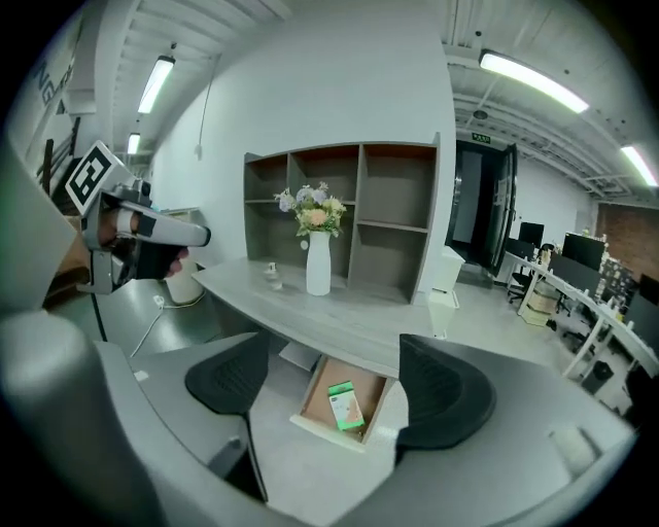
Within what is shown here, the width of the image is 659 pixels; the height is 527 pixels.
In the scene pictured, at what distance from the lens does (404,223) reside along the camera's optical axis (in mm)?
576

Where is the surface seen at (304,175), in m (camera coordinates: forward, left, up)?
(0.677, 0.127, 0.406)

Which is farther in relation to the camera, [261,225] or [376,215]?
[261,225]

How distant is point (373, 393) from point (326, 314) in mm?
268

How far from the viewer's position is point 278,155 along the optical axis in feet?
1.955

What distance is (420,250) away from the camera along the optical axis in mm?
523

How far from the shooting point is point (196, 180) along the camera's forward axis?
3.669 feet

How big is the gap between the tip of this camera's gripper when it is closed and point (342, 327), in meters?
0.330

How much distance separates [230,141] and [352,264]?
47.39 inches

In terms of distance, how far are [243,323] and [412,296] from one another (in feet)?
3.154

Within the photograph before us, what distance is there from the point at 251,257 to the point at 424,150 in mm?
960

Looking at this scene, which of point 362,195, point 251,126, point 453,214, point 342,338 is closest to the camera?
point 342,338

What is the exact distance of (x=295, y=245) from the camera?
0.831m

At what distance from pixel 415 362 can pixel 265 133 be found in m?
1.096

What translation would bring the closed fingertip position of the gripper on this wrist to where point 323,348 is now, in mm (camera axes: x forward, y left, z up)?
(231, 10, -153)

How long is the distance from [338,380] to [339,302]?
0.818 ft

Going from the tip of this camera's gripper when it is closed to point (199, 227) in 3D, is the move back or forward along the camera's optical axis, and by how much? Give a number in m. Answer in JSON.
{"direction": "forward", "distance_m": 0.032}

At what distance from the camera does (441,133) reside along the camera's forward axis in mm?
413

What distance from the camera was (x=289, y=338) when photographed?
366 mm

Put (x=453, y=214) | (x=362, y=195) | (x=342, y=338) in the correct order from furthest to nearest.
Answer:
(x=453, y=214), (x=362, y=195), (x=342, y=338)

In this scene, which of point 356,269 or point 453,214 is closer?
point 356,269

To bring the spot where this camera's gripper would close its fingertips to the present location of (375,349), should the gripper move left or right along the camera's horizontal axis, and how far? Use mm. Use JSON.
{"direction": "right", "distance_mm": 113}

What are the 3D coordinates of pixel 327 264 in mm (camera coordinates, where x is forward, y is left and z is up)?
(537, 11, -10)

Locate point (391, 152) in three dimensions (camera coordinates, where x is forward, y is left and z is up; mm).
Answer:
(478, -221, 394)

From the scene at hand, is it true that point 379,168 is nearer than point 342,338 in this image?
No

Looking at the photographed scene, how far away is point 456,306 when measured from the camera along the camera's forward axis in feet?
2.671

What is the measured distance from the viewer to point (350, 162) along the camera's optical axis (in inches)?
23.22
